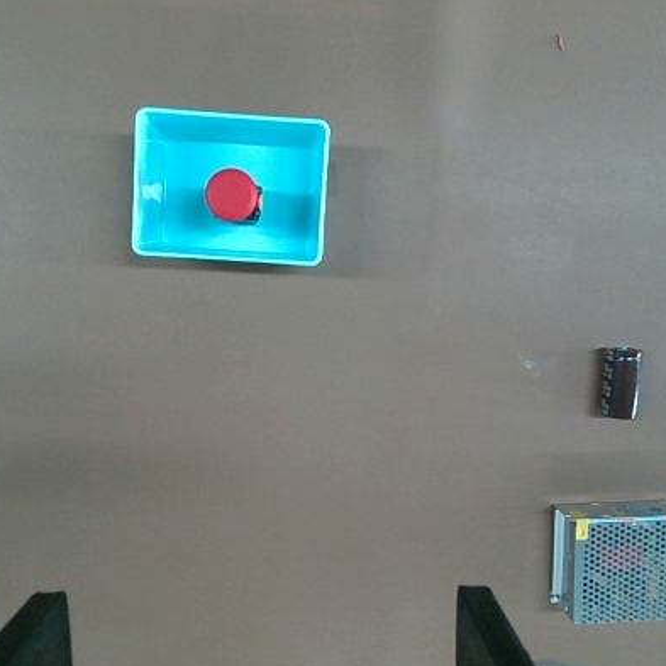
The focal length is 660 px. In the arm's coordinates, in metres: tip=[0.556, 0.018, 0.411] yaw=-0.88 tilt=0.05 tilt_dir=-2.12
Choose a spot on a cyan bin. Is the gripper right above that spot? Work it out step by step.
Cyan bin: pixel (148, 197)
Going straight down, the gripper lands at: (289, 361)
Gap right in the image ≈ -0.106 m
Gap up in the image ≈ 0.138 m
Image right, in the arm's axes = (cos(yaw), sin(yaw)) = (cos(-0.88), sin(-0.88)) = (0.637, -0.771)
Image up, in the arm's axes = (-sin(yaw), cos(yaw)) = (0.771, 0.637)
Move = gap right × image right + gap up × image up = -0.106 × (0.637, -0.771) + 0.138 × (0.771, 0.637) = (0.039, 0.170) m
New position = tip + move = (0.556, 0.018) + (0.039, 0.170) = (0.595, 0.188) m
Distance to move = √(0.039² + 0.170²) = 0.174 m
Lined up (within 0.02 m)? 0.174 ≥ 0.02, so no
